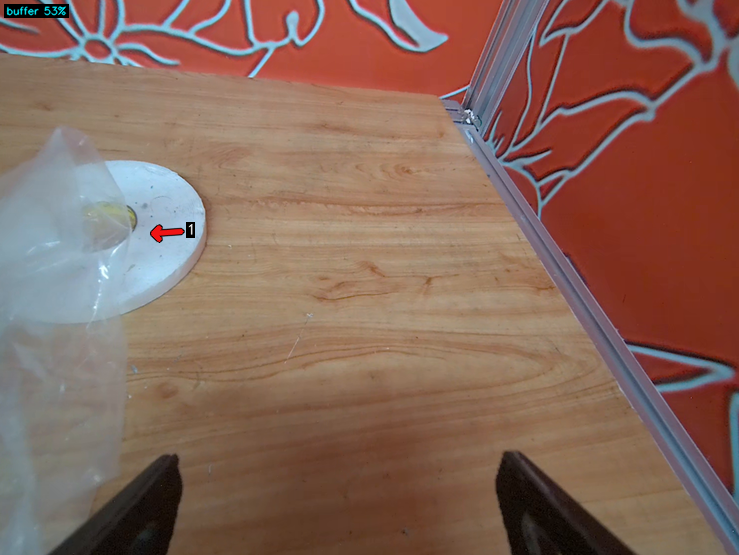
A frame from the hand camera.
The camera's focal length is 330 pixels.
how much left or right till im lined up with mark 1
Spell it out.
twelve centimetres to the left
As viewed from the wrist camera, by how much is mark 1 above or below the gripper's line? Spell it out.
two centimetres up
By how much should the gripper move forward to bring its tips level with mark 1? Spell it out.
fourteen centimetres
